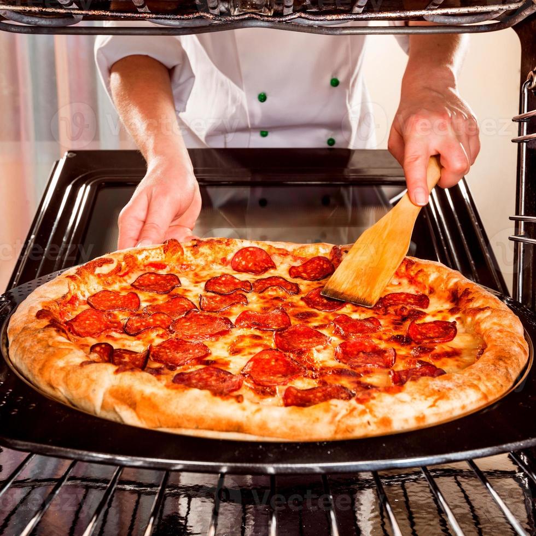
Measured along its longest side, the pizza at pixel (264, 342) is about 381 millimetres.
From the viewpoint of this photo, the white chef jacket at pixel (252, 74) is 1263 millimetres away.
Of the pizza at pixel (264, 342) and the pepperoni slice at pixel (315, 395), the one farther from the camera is the pizza.
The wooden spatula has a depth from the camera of 777 millimetres.
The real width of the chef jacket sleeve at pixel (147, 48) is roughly 133 millimetres.
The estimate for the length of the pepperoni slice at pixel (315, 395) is 47 millimetres.
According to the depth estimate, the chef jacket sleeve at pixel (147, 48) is 1194 millimetres from the camera.
